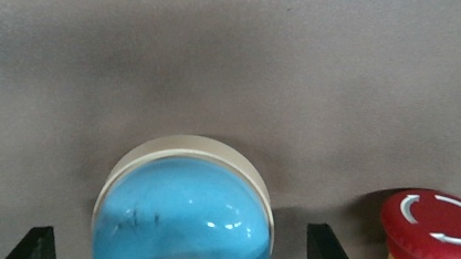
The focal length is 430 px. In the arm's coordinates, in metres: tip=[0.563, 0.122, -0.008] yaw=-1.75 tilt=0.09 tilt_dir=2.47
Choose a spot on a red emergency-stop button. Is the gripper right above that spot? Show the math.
Red emergency-stop button: pixel (448, 246)
Spot straight below the gripper: (180, 232)
Error right in the picture ≈ 0.084 m
Error up in the picture ≈ 0.015 m, ignoring height (the point only appears below the landing spot because of the viewpoint)
Picture right, in the arm's axes = (cos(yaw), sin(yaw)) = (cos(-1.75), sin(-1.75)) = (-0.178, -0.984)
Picture up, in the arm's axes = (-sin(yaw), cos(yaw)) = (0.984, -0.178)
Move = error right · picture right + error up · picture up = 0.084 · (-0.178, -0.984) + 0.015 · (0.984, -0.178) = (0.000, -0.085) m
Target = tip + move = (0.563, 0.122) + (0.000, -0.085) = (0.563, 0.037) m
Distance to move = √(0.000² + (-0.085)²) = 0.085 m
Lined up (within 0.02 m)? 0.085 ≥ 0.02, so no
